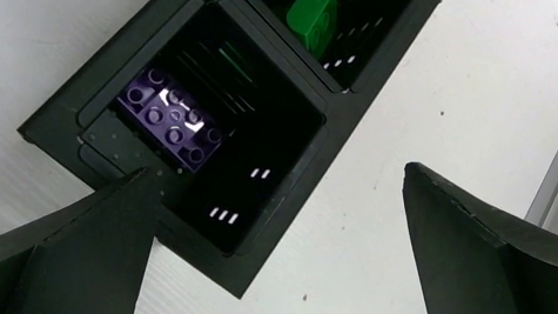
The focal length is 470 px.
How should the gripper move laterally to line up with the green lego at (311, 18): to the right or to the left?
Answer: Right
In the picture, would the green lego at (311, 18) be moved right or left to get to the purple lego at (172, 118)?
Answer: Left
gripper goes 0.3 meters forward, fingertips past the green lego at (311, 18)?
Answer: Yep
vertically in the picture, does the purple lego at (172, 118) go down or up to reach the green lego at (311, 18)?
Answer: Up
